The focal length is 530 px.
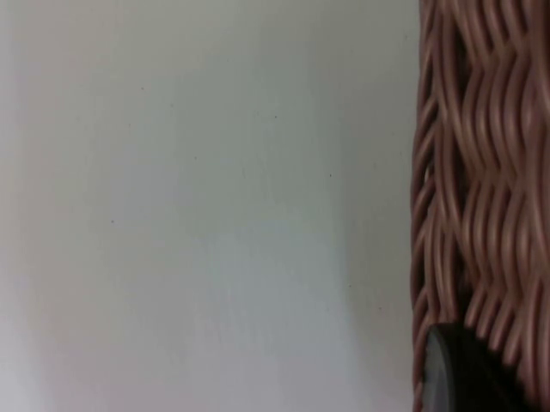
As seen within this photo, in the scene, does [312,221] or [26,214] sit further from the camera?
[312,221]

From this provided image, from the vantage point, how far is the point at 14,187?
0.213 metres

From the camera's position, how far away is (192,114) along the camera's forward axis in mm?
242

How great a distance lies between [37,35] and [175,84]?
58 mm

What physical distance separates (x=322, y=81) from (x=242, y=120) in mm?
47

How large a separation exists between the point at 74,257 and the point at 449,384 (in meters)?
0.165

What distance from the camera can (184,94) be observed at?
241 mm

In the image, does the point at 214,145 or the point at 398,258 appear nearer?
the point at 214,145

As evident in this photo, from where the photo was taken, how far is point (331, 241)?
0.887 ft

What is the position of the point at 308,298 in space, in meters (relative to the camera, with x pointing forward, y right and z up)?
(0.266, 0.015, -0.042)

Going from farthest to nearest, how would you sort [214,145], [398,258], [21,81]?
[398,258], [214,145], [21,81]

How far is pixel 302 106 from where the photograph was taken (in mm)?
262

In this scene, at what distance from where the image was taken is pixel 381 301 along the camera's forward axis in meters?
0.284

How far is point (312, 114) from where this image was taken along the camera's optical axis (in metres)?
0.264

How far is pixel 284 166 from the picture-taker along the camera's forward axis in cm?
25.9

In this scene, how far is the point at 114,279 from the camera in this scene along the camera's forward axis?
229mm

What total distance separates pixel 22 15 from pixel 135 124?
0.197ft

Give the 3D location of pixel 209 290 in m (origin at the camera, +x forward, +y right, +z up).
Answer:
(0.246, -0.032, -0.035)

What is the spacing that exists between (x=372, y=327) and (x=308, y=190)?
82 millimetres

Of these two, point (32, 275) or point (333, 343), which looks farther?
point (333, 343)

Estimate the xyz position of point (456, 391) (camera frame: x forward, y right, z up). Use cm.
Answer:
(11.0, 3.7, -3.6)

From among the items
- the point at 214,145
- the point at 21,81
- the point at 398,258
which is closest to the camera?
the point at 21,81

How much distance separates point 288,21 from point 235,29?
0.091ft
